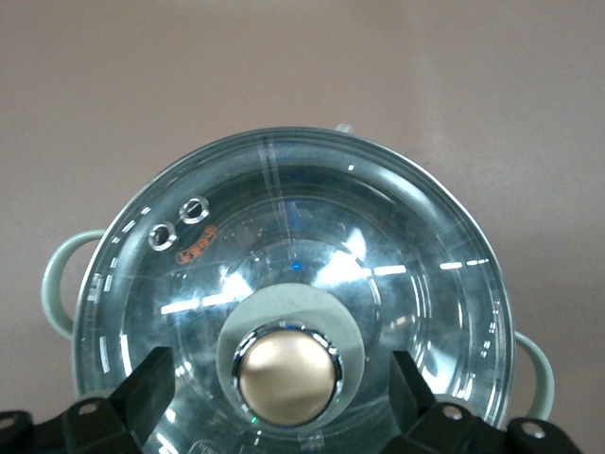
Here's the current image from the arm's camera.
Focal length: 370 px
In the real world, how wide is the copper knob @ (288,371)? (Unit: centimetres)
Something like 3.6cm.
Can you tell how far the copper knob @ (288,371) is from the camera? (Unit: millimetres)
Close to 138mm.
